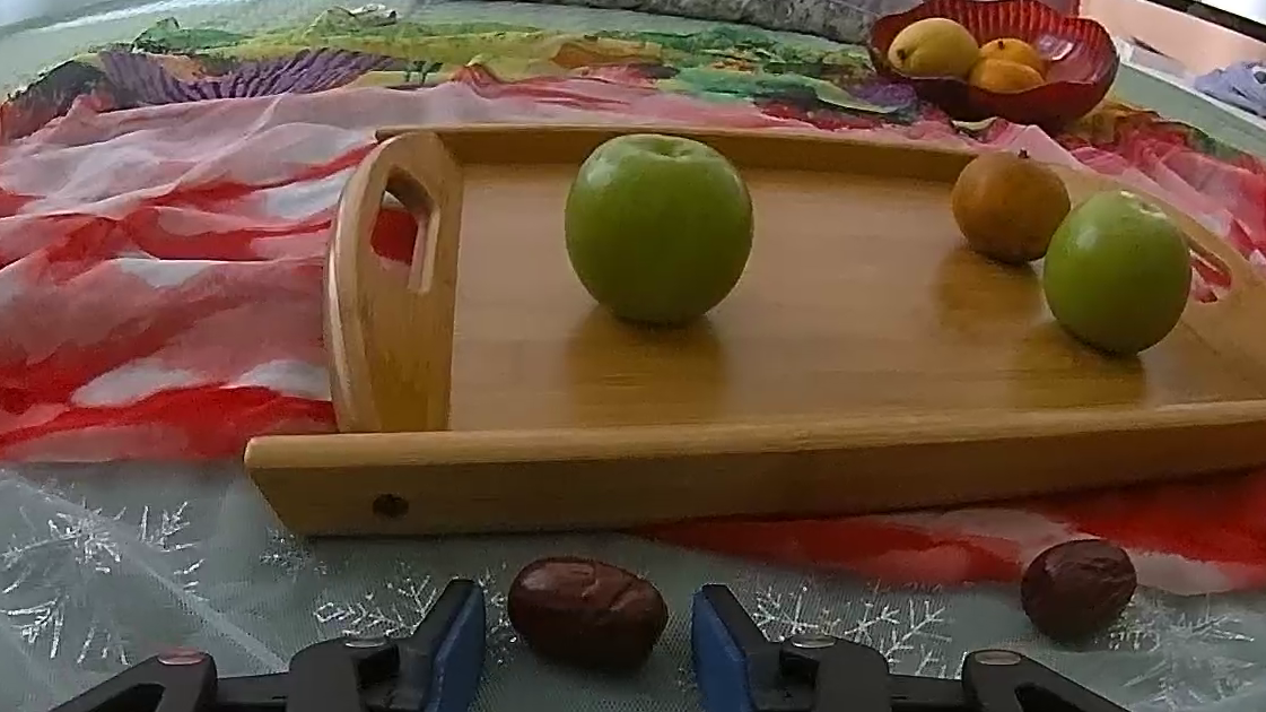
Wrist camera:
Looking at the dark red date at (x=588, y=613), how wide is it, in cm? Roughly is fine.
approx. 2 cm
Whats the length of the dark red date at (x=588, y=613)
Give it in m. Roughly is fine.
approx. 0.03 m
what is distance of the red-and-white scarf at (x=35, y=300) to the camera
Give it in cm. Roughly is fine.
approx. 24 cm
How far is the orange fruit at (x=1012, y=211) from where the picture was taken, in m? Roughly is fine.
approx. 0.30 m
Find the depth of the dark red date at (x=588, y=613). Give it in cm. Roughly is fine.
approx. 15 cm
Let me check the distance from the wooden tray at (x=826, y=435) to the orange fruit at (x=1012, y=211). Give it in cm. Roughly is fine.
approx. 18 cm
